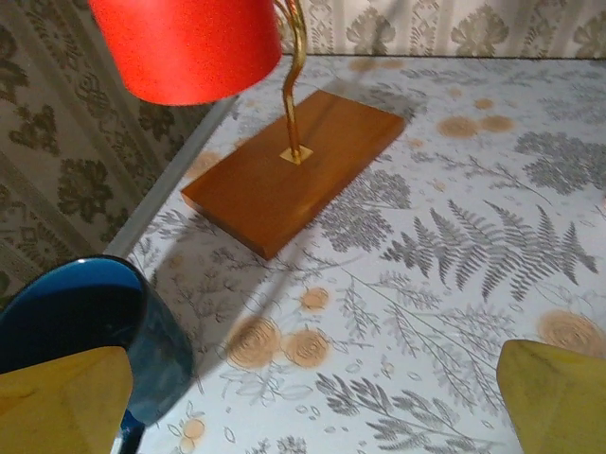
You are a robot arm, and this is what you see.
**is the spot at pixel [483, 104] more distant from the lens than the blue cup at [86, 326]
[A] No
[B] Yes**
B

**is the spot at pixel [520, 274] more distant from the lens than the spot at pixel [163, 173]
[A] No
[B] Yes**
A

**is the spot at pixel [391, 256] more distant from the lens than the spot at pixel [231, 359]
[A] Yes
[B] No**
A

